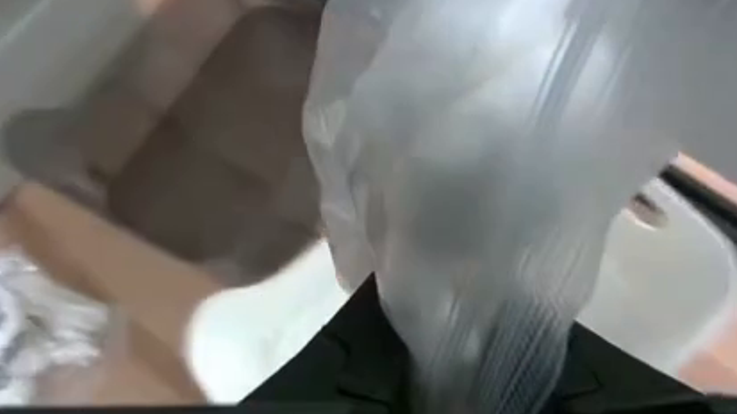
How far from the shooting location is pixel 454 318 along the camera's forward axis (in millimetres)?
77

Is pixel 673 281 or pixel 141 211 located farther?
pixel 141 211

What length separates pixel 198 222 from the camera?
33.8 cm

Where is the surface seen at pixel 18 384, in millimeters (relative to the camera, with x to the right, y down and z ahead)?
(-172, 87, 293)

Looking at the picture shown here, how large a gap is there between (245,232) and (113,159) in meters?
0.10

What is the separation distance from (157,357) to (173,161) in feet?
0.38

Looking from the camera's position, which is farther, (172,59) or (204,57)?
(204,57)

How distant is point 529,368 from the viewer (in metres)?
0.07

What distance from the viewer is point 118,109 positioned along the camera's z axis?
0.33 meters

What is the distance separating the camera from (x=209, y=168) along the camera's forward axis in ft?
1.15

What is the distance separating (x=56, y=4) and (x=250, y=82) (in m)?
0.11

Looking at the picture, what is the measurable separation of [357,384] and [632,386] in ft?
0.09

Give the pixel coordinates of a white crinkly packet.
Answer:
[491,140]

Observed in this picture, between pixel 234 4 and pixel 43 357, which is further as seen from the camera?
pixel 234 4

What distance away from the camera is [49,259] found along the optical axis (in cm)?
33.7

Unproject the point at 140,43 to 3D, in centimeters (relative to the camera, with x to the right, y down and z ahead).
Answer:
(-12.8, -9.2, 32.8)

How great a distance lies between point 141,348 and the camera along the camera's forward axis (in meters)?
0.31

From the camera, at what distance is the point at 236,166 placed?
1.148ft
